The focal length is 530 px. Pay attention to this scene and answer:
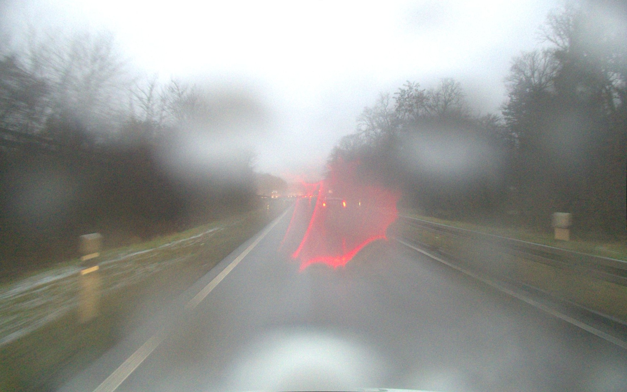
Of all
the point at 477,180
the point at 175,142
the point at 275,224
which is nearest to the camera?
the point at 275,224

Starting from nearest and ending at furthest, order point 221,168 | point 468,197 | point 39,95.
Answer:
point 39,95, point 468,197, point 221,168

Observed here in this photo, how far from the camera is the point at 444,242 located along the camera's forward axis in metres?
16.5

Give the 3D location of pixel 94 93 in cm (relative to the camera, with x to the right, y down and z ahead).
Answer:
(-896, -380, 2110)

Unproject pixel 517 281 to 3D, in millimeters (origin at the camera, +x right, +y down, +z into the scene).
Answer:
(3717, 1588, 9866)

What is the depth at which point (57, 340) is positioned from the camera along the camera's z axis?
5597mm

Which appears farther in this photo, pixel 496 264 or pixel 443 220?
pixel 443 220

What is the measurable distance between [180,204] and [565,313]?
2711 cm

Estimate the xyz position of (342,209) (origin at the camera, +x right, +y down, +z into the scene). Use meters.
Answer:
(1.31, 0.90, 29.37)

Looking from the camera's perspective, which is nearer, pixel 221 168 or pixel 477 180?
pixel 477 180

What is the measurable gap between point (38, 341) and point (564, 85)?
30.9 meters

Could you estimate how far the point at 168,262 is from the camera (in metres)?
11.7

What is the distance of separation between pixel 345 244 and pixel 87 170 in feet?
45.2

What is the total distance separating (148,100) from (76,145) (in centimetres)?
1017

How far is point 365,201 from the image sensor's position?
133 ft

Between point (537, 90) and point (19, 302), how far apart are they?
1142 inches

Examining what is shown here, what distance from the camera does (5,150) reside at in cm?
1608

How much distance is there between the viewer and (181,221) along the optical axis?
3344 cm

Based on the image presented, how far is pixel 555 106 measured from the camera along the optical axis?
30.3m

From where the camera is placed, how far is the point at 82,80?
21664mm

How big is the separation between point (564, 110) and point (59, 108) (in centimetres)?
2597

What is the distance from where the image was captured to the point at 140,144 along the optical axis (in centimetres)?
2563
